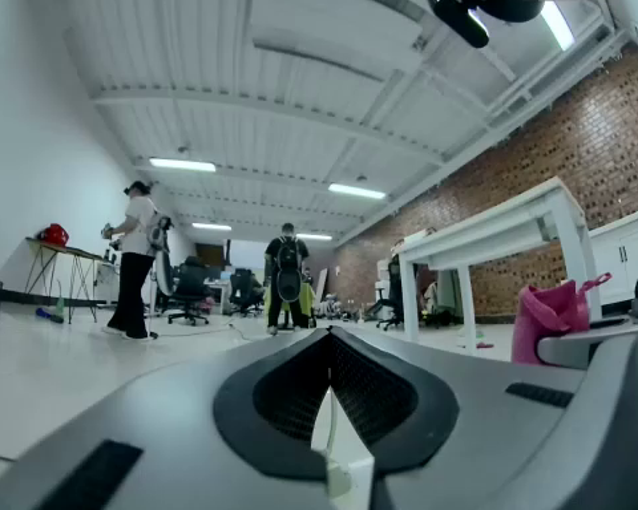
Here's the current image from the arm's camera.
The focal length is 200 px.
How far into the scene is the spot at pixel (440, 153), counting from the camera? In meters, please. 2.919
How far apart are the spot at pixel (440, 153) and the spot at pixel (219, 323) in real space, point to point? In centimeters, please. 484.6
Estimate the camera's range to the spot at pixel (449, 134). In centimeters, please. 246.0
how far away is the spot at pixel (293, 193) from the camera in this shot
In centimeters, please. 442.2
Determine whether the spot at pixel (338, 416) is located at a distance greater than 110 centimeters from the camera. no
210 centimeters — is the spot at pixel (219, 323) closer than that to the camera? no
